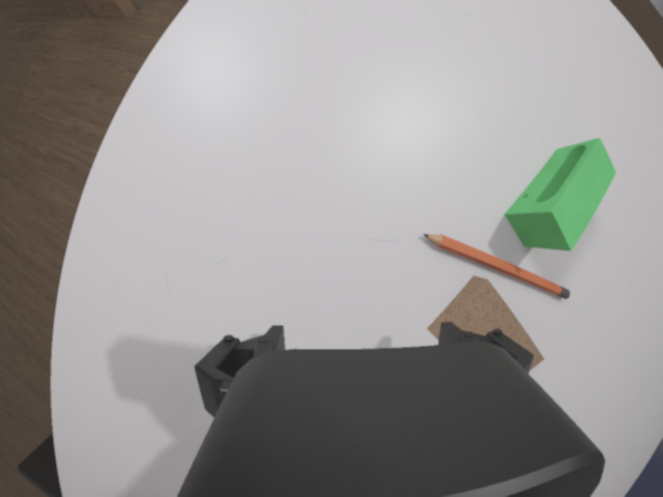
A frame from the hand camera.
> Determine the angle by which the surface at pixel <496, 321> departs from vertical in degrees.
approximately 70°
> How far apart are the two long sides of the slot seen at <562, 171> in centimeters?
approximately 2 cm
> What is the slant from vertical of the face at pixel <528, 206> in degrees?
approximately 0°
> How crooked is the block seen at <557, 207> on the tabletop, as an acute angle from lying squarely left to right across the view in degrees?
approximately 42°
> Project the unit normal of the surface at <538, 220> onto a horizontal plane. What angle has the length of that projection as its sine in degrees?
approximately 90°
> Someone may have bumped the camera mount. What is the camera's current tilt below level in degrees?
approximately 83°
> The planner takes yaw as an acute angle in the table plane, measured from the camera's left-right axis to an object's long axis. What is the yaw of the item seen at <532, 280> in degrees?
approximately 19°
